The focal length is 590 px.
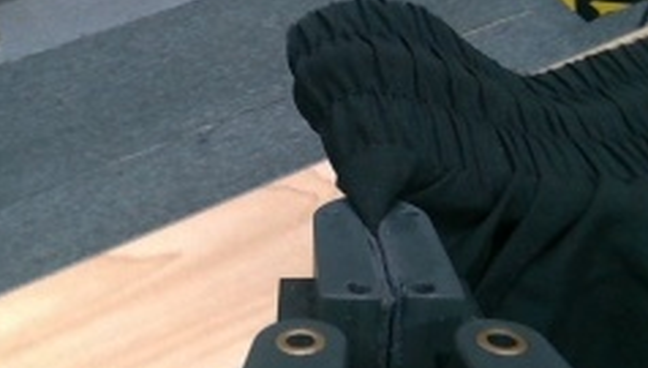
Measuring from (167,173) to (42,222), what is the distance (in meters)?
0.22

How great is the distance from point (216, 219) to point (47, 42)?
3.620 ft

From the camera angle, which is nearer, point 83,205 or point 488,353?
point 488,353

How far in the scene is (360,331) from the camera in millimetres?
81

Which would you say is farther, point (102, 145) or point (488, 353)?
point (102, 145)

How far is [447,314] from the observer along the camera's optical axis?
80mm

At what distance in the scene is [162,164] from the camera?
102.7cm

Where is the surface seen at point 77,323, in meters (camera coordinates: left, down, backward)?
(0.106, 0.060, -0.247)

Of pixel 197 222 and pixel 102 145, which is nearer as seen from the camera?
pixel 197 222

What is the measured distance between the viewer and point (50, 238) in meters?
0.95

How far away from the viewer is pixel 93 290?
25.6cm

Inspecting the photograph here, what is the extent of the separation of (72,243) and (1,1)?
0.66 m

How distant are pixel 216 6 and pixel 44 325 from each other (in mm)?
1105

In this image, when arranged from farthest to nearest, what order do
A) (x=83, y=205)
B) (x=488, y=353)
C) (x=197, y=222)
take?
(x=83, y=205), (x=197, y=222), (x=488, y=353)

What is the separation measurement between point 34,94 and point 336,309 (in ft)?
3.94

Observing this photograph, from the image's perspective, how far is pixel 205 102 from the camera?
1107mm

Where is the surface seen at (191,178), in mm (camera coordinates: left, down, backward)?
(227, -8, -1009)

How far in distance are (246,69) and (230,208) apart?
35.82 inches

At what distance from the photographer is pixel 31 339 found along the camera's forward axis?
242 mm

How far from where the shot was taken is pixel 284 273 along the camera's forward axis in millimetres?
260

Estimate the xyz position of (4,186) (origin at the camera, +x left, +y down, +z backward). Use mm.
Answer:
(555, 5, -1005)

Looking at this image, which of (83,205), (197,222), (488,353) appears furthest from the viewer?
(83,205)

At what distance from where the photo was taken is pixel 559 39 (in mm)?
1193
